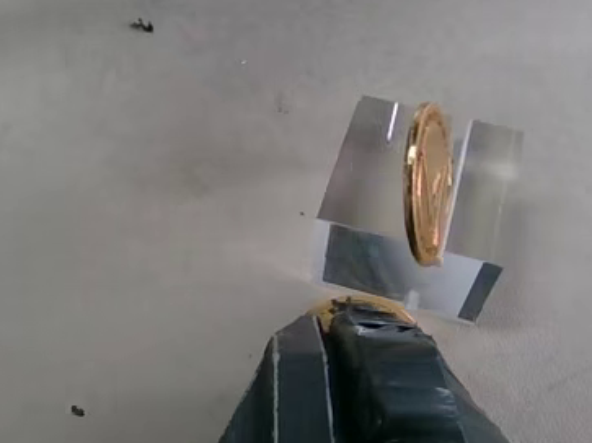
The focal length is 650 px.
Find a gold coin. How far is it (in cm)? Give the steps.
Location: (428, 153)
Endpoints: (428, 103), (428, 264)
Apparent size = 264 - 103 = 161 px
Physical size ≈ 2.4 cm
Depth = focal length · physical size / apparent size = 650 · 2.4 / 161 = 9.7 cm
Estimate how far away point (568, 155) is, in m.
0.132
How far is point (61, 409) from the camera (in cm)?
10.5
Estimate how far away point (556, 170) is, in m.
0.130
